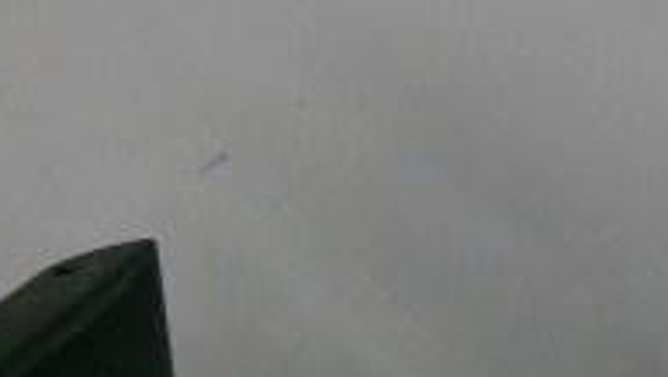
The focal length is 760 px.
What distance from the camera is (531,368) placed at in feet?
0.39

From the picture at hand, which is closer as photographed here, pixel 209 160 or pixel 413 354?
pixel 413 354

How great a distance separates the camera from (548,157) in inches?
5.28

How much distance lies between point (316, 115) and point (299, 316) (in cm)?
3.9

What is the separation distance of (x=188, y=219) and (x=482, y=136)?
5.5cm

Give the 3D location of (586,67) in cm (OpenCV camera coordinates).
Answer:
(4.9, -2.4, 14.2)

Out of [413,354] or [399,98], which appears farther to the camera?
[399,98]

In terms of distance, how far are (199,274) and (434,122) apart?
0.164ft

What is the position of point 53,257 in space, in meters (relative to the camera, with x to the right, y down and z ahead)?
(-0.047, 0.012, 0.138)

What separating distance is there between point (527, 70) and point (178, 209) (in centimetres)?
7.0

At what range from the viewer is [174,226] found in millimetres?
138

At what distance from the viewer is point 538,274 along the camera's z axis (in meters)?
0.12

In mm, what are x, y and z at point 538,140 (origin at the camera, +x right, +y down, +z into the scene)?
(38, -9, 136)

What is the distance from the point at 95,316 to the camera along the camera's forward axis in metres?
0.08

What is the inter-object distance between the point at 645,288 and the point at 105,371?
0.09 m

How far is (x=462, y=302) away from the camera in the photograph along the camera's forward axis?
124mm

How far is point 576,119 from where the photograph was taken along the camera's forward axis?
137 mm

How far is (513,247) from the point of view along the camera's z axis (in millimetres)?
127

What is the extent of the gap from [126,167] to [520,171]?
0.07 metres

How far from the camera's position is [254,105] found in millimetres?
147
